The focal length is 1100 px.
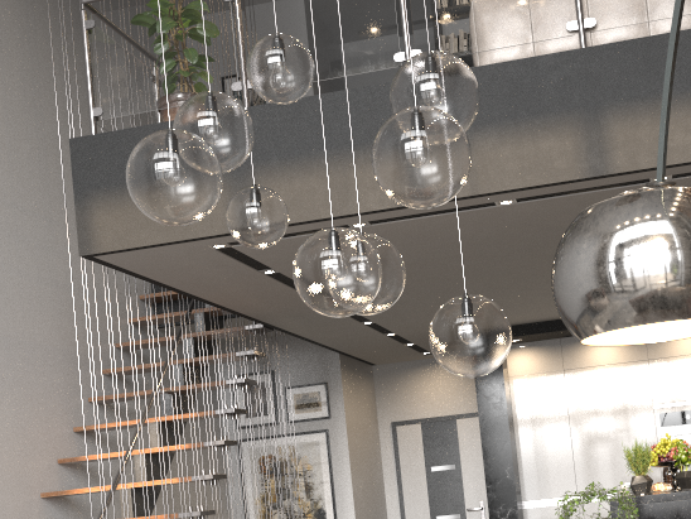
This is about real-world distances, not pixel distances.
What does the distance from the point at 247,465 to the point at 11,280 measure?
349 cm

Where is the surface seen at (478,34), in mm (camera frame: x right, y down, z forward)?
(639, -1052, 5441)

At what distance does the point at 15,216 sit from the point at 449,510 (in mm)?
5239

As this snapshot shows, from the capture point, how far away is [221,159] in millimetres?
3102

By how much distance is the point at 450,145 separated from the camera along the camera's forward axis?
259 cm

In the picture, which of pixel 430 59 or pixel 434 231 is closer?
pixel 430 59

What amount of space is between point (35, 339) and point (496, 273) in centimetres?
304

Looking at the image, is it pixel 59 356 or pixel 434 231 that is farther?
pixel 59 356

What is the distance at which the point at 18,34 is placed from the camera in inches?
315

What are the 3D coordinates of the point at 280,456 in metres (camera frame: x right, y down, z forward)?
(-0.60, 1.79, 10.03)

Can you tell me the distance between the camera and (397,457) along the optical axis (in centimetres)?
1093

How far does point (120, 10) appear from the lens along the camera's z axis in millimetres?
5990

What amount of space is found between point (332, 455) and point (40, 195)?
355 centimetres

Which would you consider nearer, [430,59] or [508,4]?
[430,59]

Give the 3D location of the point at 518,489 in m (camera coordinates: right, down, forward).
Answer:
(1.51, 1.99, 9.41)

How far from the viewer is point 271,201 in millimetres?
3341

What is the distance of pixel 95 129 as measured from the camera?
5.92 metres

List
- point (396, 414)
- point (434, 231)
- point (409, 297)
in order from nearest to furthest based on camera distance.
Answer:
point (434, 231)
point (409, 297)
point (396, 414)

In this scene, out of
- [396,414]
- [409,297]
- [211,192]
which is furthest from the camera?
[396,414]

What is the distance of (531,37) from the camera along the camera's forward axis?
5366 mm

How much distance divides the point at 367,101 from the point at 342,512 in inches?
208

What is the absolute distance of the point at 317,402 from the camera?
10.0 m

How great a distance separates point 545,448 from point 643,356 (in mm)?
1175
